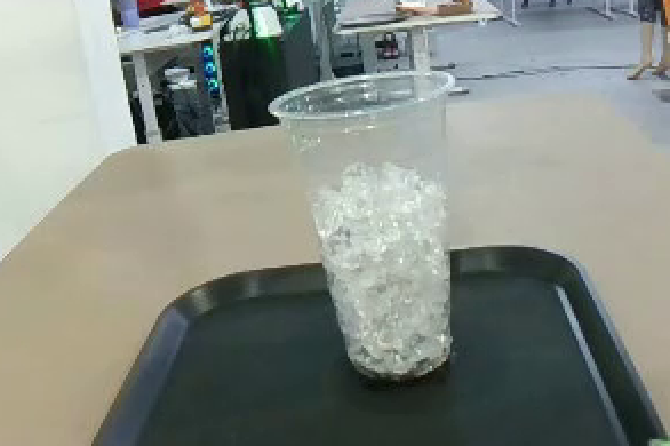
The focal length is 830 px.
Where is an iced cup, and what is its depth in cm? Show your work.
Pixel: (373, 227)
Endpoints: (363, 76), (363, 373)
Size in pixels = 373 - 76 = 297 px
True size ~ 14.8 cm
Depth = focal length * true size / size in pixels = 830 * 14.8 / 297 = 41.4 cm
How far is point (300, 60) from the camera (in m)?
3.112
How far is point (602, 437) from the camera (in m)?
0.334
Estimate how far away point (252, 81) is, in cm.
301.7
